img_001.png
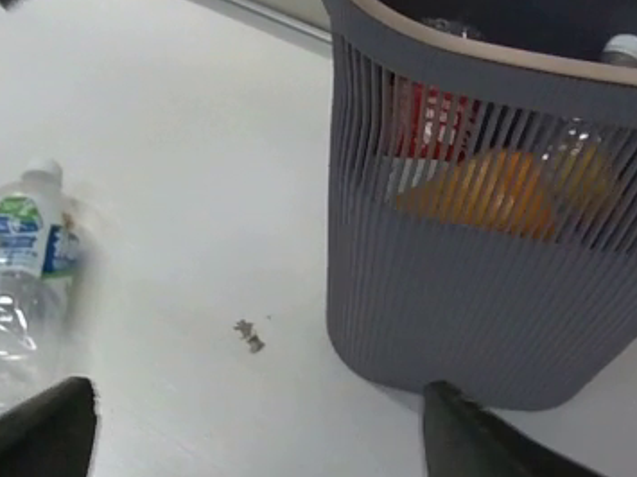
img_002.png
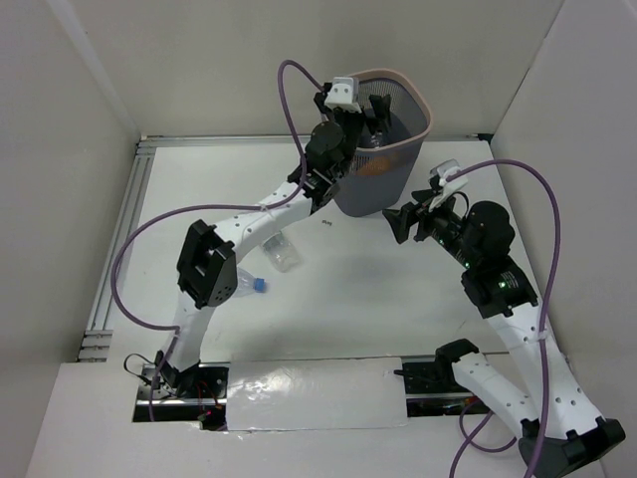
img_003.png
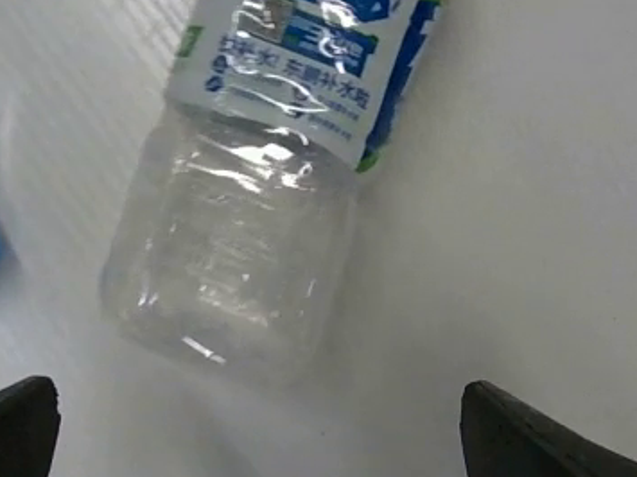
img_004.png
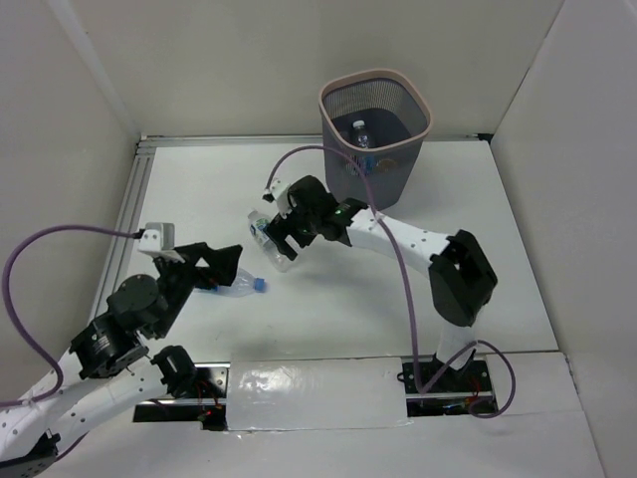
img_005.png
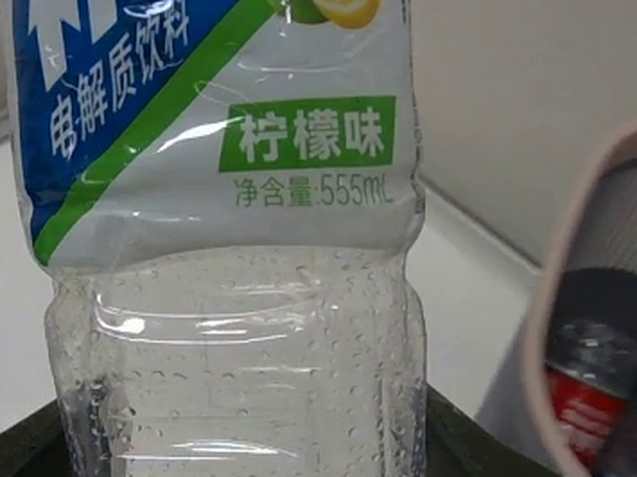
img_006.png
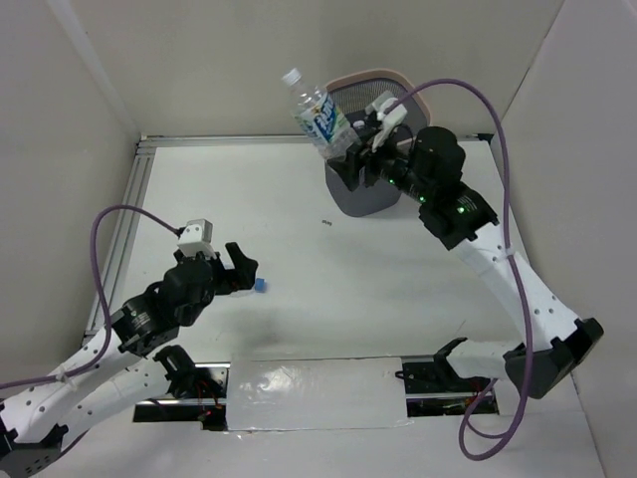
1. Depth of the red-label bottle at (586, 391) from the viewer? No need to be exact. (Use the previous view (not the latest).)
44 cm.
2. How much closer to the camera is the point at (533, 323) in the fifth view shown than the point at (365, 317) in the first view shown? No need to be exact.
14 cm.
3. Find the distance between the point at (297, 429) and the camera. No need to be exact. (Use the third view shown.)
26 cm.
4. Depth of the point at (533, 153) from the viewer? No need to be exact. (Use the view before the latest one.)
66 cm.
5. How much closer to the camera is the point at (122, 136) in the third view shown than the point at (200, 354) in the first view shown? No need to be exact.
26 cm.
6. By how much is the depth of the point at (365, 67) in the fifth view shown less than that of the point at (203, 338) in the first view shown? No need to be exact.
43 cm.
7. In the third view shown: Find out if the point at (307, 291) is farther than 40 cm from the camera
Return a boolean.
False
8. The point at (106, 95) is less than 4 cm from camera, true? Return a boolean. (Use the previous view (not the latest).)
False
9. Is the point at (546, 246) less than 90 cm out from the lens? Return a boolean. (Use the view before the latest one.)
True
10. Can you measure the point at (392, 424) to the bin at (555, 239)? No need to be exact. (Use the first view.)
21 cm.
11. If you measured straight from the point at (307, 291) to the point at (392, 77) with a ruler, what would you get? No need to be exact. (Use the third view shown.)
7 cm.
